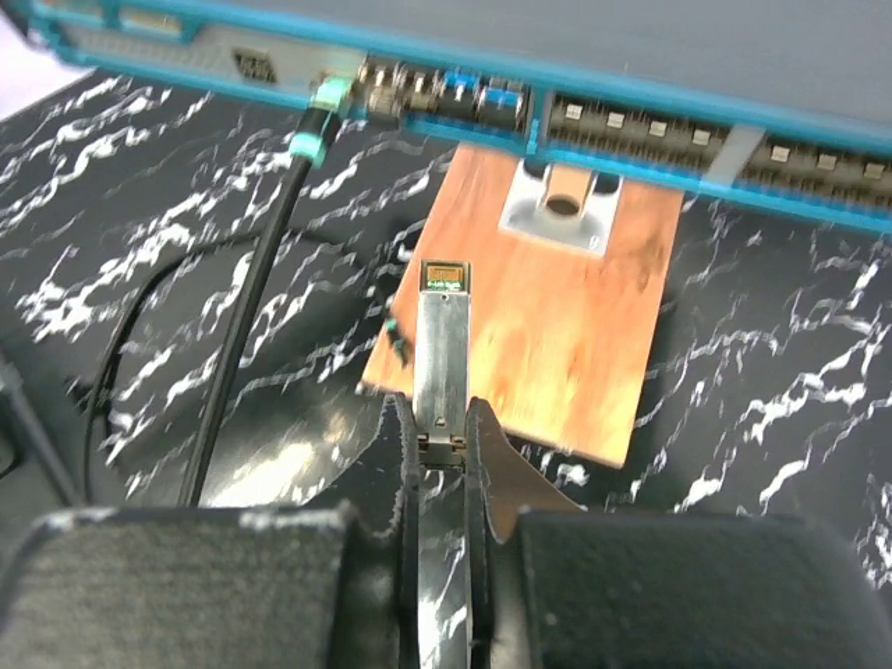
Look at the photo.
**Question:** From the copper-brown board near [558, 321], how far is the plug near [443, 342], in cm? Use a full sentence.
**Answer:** The 3D distance between the copper-brown board near [558, 321] and the plug near [443, 342] comes to 34.7 cm.

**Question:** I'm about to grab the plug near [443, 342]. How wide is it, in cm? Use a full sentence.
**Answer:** Measured across, the plug near [443, 342] comes to 1.3 cm.

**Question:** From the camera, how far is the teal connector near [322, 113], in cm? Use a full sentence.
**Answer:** Along the camera's viewing axis, the teal connector near [322, 113] is 19.6 cm out.

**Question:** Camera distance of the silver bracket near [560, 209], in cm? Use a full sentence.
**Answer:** In this image, the depth of the silver bracket near [560, 209] is roughly 45.0 cm.

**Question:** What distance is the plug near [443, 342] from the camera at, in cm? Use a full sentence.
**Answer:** The depth of the plug near [443, 342] is 13.6 cm.

